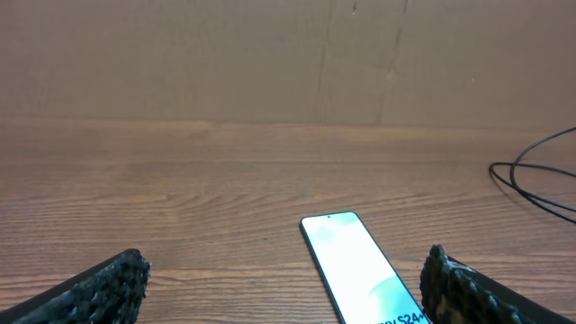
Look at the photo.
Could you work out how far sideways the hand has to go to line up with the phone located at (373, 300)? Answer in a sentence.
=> The left-right offset of the phone located at (373, 300) with respect to the end effector is 3.0 inches right.
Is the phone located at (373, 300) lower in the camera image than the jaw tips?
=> Yes.
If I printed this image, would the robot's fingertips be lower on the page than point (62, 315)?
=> No.
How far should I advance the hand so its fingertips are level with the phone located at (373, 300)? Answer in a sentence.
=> The along-axis distance from the fingertips to the phone located at (373, 300) works out to 4.5 inches.
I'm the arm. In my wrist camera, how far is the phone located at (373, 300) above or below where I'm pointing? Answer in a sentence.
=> The TCP, moving up or down in the tool frame to center on the phone located at (373, 300), needs to go 6.2 inches down.
